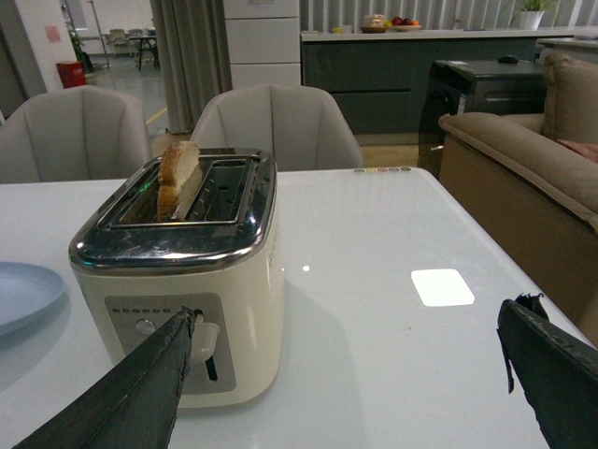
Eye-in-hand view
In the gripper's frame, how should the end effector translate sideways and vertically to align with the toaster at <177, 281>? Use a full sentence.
To center the toaster at <177, 281> on the tool axis, the gripper moves 9 cm to the left and 9 cm down.
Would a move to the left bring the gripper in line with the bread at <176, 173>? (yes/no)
Yes
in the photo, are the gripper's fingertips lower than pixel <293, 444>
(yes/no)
No.
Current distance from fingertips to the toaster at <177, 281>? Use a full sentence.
The straight-line distance between the gripper tips and the toaster at <177, 281> is 18 cm.
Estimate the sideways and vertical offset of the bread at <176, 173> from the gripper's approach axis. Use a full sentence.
The sideways and vertical offset from the gripper's axis to the bread at <176, 173> is 12 cm to the left and 5 cm down.
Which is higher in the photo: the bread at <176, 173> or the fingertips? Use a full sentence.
The bread at <176, 173> is higher in the photo.
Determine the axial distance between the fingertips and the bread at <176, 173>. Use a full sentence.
Measured along the approach axis, the fingertips are short of the bread at <176, 173> by 24 cm.
